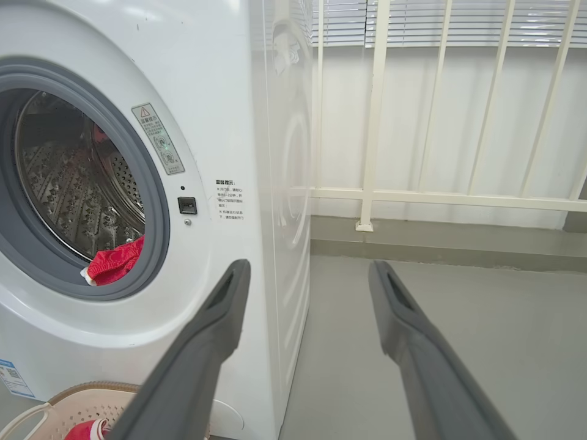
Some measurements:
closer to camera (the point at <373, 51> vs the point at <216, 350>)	The point at <216, 350>.
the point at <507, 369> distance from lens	68.1 centimeters.
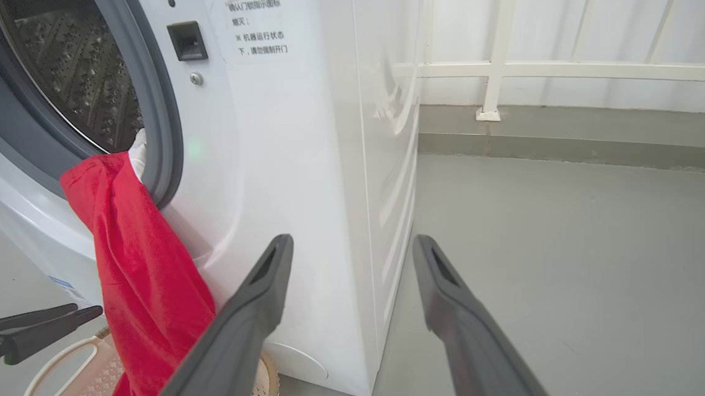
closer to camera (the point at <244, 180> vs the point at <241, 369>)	The point at <241, 369>.
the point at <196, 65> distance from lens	21.5 centimeters.
